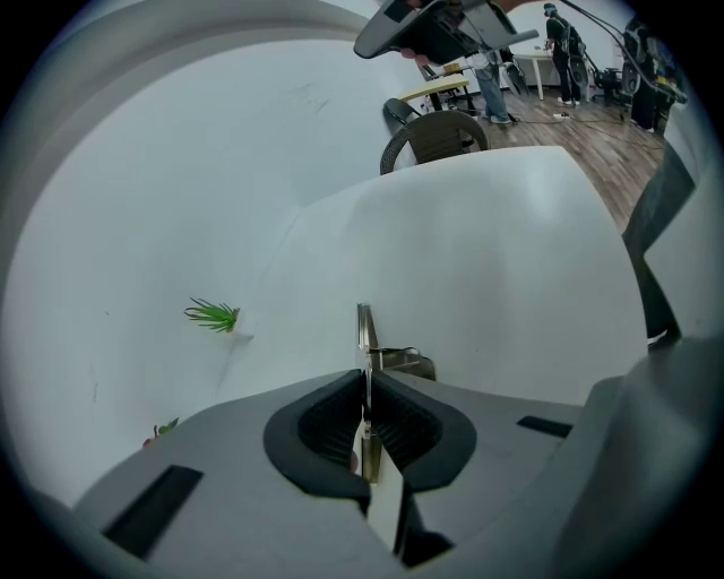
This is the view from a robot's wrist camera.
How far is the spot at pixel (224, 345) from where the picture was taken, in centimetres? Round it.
It's roughly 33 cm from the lens.

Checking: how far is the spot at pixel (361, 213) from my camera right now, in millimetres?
Close to 298 mm.

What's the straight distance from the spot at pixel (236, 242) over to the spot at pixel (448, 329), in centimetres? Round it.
Approximately 45 cm.

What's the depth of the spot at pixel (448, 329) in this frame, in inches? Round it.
Looks like 6 in.

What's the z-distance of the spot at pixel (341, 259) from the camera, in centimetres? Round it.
Estimated at 27 cm.

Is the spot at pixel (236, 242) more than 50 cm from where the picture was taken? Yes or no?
no

